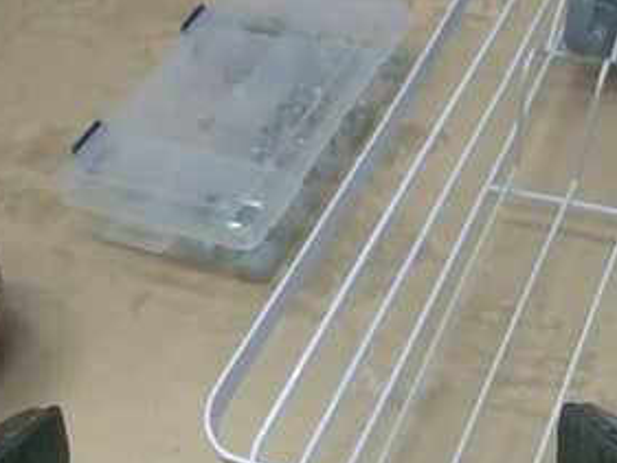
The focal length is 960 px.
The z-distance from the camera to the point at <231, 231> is 492 millimetres.
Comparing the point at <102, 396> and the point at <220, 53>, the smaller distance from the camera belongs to the point at <102, 396>.
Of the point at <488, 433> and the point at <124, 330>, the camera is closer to the point at <488, 433>.
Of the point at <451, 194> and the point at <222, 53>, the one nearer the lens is the point at <451, 194>.
